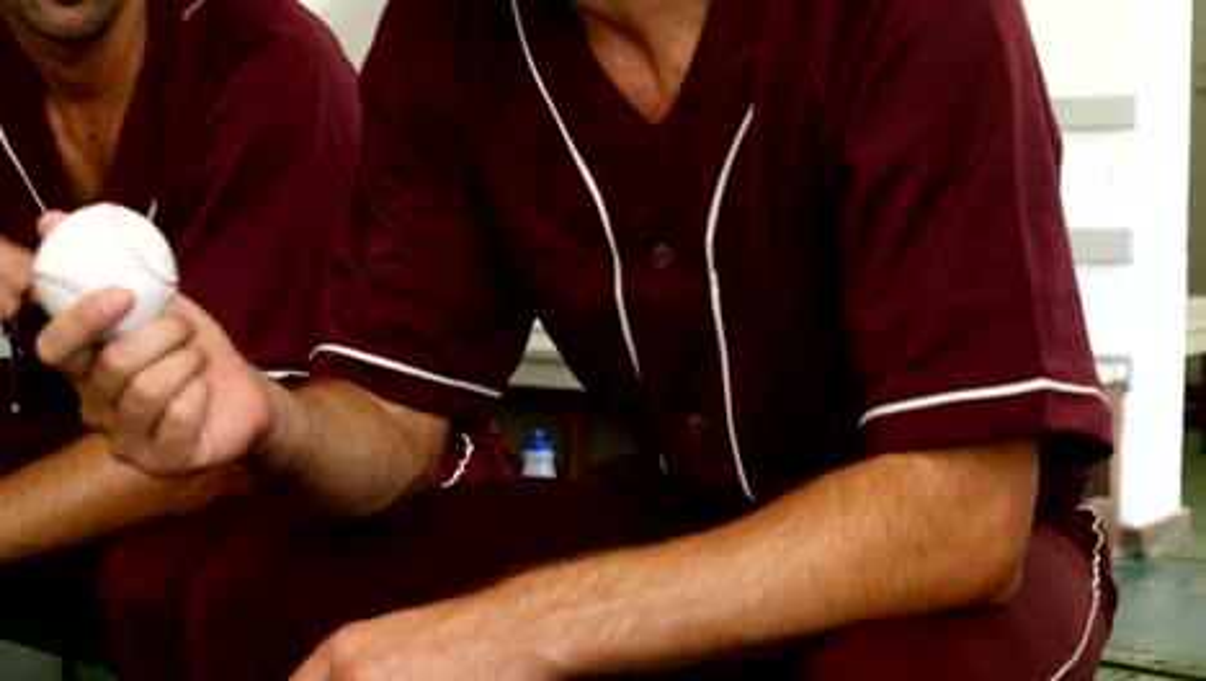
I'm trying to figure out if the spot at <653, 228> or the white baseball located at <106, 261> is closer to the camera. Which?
the white baseball located at <106, 261>
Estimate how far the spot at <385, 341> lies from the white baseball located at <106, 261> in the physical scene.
0.36 m
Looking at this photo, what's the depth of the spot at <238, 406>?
1.40 m
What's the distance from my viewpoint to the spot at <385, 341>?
1.63 m
